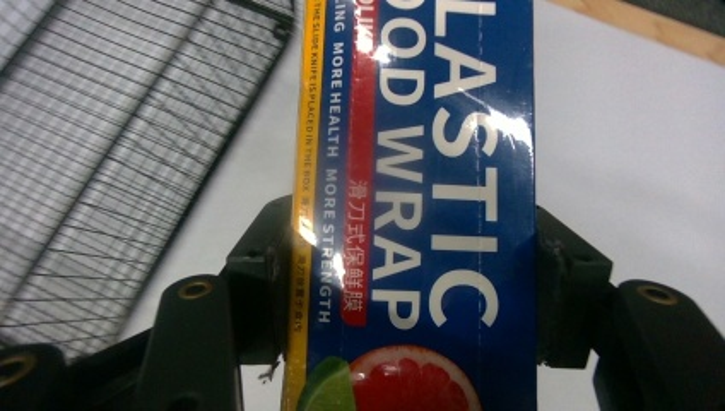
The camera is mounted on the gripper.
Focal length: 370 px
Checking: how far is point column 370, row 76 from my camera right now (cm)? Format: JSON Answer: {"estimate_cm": 7.5}
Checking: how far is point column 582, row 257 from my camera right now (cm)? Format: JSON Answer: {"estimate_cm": 6.5}
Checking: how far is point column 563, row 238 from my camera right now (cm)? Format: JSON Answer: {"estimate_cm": 6.9}
